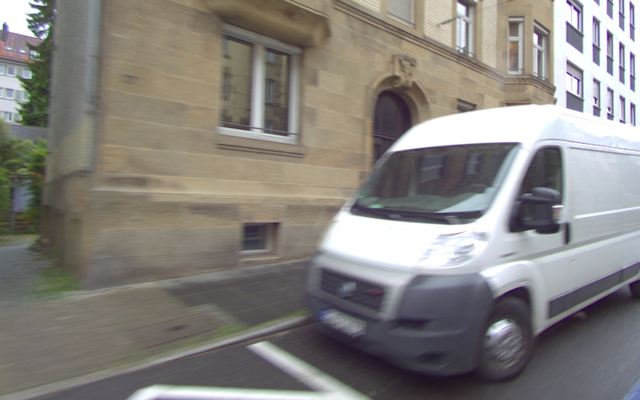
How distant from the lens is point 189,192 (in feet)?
21.0

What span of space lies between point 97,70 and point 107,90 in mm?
671

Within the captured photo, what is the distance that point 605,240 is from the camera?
426cm

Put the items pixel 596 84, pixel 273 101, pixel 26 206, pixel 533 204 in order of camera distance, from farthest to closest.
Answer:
1. pixel 596 84
2. pixel 26 206
3. pixel 273 101
4. pixel 533 204

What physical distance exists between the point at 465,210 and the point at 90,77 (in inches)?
225

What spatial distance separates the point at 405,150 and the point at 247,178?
131 inches

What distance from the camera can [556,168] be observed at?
3871mm

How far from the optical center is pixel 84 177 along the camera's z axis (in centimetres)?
619

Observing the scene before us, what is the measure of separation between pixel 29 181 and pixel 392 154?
14.5 metres

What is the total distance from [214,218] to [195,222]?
12.7 inches

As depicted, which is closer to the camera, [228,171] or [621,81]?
[228,171]

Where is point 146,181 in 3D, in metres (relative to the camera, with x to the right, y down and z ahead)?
(-2.58, -0.28, 6.00)

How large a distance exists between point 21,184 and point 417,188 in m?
14.6

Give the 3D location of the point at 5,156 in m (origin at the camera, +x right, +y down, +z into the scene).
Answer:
(-21.73, -2.90, 28.24)

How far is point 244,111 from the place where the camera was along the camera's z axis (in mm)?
12329

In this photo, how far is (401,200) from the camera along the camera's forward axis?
414cm

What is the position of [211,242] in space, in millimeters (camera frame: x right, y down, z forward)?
(-1761, 660, 6594)

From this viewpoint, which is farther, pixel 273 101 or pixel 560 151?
pixel 273 101

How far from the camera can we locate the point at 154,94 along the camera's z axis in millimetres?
6061

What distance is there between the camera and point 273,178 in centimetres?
737

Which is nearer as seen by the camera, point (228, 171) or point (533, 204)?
point (533, 204)

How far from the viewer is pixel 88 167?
20.2 ft

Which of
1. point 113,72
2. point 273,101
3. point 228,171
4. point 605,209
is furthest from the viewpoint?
point 273,101
